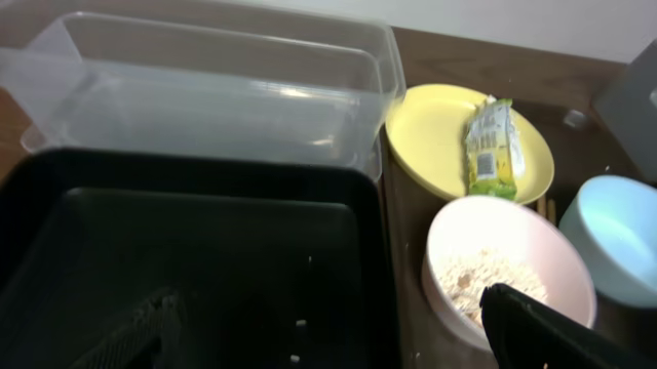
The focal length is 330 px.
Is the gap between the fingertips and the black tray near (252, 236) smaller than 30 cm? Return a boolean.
true
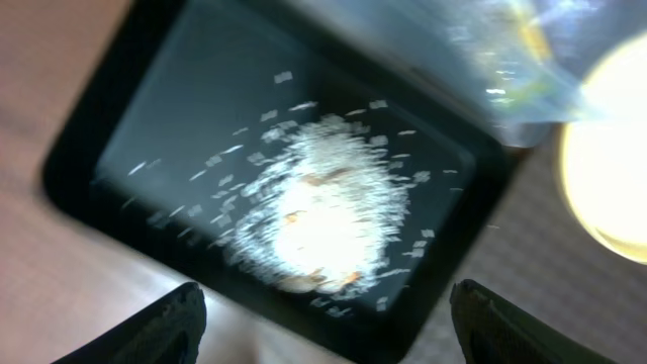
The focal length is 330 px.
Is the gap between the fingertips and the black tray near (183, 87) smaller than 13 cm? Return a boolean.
false
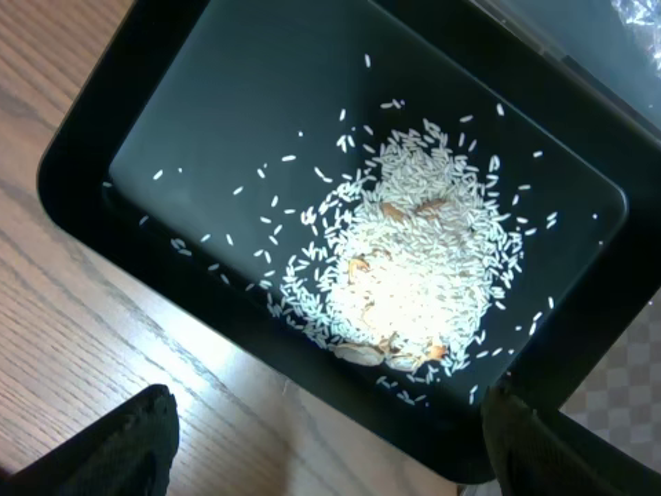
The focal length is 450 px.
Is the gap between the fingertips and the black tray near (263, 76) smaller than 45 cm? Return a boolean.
true
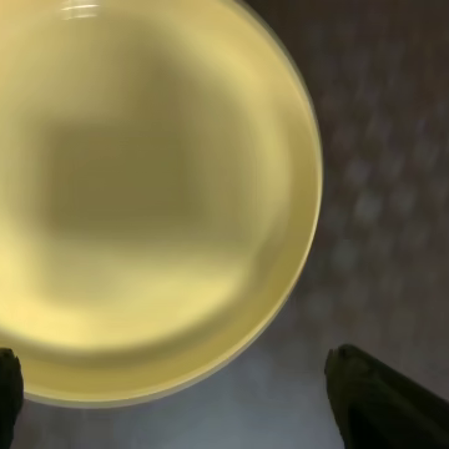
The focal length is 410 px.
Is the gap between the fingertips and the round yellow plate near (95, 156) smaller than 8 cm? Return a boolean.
false
